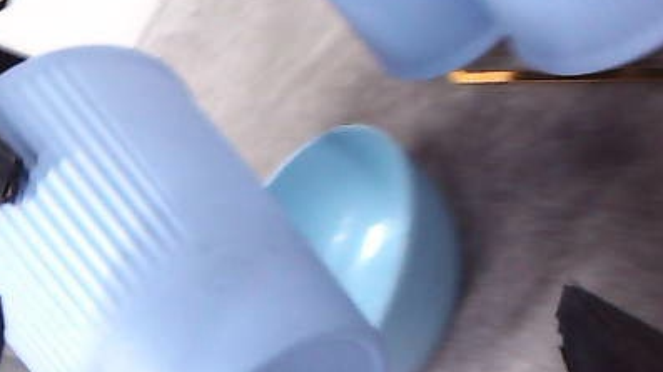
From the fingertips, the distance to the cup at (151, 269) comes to 54 mm.
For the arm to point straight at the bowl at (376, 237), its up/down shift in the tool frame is 95 mm down.
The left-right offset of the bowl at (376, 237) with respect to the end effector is 43 mm right.
